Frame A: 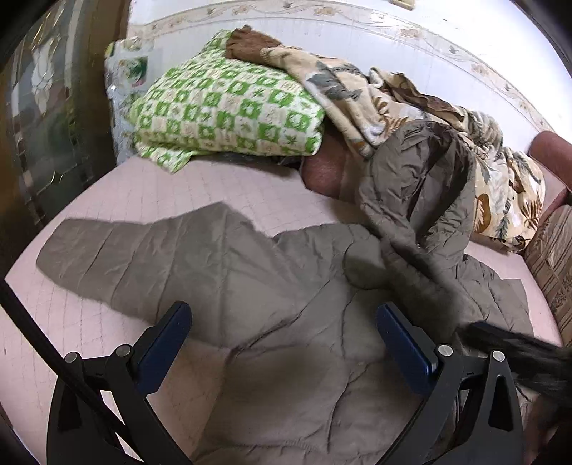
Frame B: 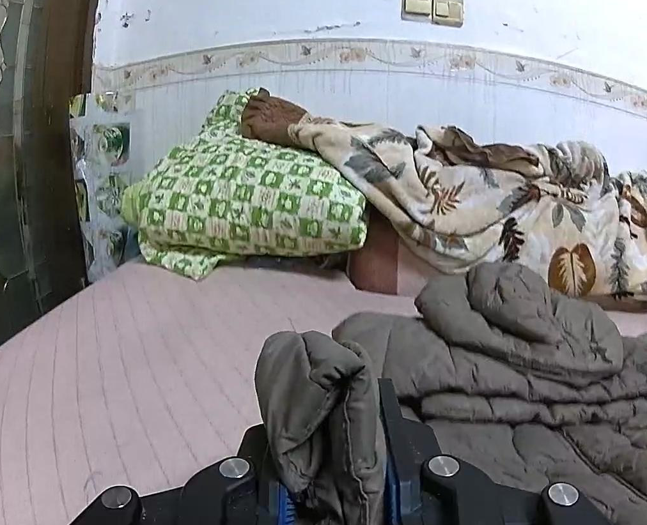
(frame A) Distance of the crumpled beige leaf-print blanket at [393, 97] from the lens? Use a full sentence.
The crumpled beige leaf-print blanket at [393, 97] sits 47.0 centimetres from the camera.
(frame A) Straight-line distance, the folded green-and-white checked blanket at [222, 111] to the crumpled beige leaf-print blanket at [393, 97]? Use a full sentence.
Measured point to point, the folded green-and-white checked blanket at [222, 111] and the crumpled beige leaf-print blanket at [393, 97] are 46.5 centimetres apart.
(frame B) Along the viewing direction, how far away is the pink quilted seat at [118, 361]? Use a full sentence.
The pink quilted seat at [118, 361] appears at a camera distance of 47.1 centimetres.
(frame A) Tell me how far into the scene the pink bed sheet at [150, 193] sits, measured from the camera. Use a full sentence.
The image puts the pink bed sheet at [150, 193] at a depth of 39.0 centimetres.
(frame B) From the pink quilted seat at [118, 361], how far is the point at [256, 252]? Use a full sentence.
Measured in 3D, the distance from the pink quilted seat at [118, 361] to the point at [256, 252] is 37.8 centimetres.
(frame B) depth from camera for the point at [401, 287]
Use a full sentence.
The camera is separated from the point at [401, 287] by 79.6 centimetres.
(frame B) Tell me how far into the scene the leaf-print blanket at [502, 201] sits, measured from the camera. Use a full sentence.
The leaf-print blanket at [502, 201] appears at a camera distance of 75.9 centimetres.
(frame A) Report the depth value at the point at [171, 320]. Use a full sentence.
From the lens, the point at [171, 320] is about 8.5 centimetres away.
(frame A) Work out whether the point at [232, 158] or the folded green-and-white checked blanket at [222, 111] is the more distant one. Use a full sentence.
As for the point at [232, 158] and the folded green-and-white checked blanket at [222, 111], the farther away is the point at [232, 158].
